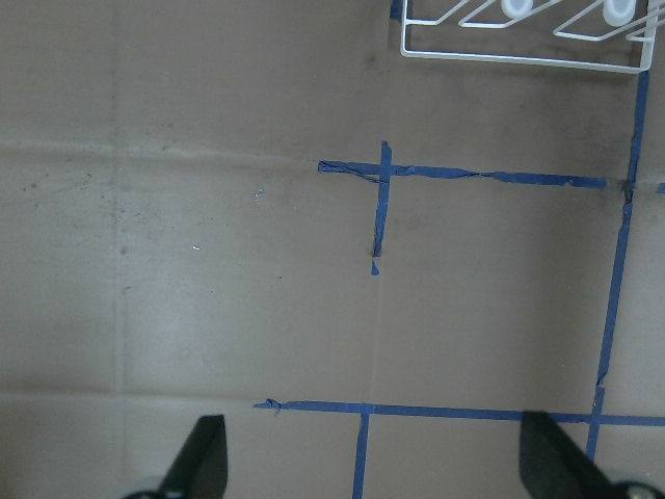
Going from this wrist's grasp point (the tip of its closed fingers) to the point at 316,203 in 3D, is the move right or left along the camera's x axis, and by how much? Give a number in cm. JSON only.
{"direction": "left", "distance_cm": 2.9}

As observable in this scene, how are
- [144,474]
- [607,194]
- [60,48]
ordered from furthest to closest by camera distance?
[144,474], [607,194], [60,48]

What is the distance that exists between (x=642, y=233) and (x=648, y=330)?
10.0cm

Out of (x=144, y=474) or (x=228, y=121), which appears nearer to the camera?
(x=228, y=121)

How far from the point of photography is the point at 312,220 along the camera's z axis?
0.464 meters

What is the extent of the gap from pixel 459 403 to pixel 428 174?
235 mm

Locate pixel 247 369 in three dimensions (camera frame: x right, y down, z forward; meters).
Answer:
(-0.087, 0.120, 0.484)

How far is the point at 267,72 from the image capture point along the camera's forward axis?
0.444m

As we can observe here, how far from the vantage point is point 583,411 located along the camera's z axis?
498mm

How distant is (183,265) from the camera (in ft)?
1.534

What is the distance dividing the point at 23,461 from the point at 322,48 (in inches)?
20.03

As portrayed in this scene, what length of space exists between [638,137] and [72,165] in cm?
53.7

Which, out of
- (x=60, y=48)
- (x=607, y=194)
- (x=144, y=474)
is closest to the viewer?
(x=60, y=48)

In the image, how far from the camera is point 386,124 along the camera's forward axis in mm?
453

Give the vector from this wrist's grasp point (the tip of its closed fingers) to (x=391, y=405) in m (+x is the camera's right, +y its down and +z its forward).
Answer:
(0.046, 0.102, 0.332)

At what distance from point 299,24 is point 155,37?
0.131 meters

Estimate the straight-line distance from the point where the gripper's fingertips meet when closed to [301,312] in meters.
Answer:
0.320

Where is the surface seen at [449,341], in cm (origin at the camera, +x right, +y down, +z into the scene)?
(11.5, 9.2, 48.4)

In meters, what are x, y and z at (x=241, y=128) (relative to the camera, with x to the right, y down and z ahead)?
(-0.087, -0.113, 0.450)

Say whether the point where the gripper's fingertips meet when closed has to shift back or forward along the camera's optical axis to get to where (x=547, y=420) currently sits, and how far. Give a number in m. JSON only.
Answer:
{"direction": "back", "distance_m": 0.022}

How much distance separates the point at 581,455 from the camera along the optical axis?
0.118m

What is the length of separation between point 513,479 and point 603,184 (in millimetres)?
315

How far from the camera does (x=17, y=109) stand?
44.3 centimetres

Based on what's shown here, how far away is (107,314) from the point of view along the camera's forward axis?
0.473 meters

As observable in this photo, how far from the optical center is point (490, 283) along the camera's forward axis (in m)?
0.477
